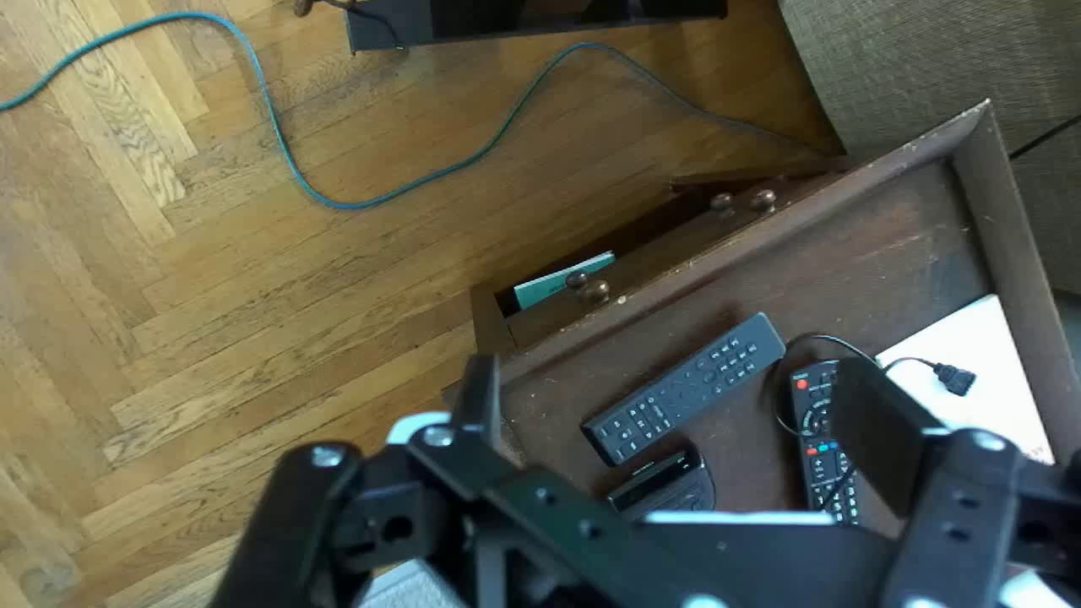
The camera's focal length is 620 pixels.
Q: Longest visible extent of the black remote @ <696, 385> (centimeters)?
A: 17.9cm
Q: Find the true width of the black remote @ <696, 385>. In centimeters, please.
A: 4.6cm
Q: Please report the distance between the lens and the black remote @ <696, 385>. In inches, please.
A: 20.4in
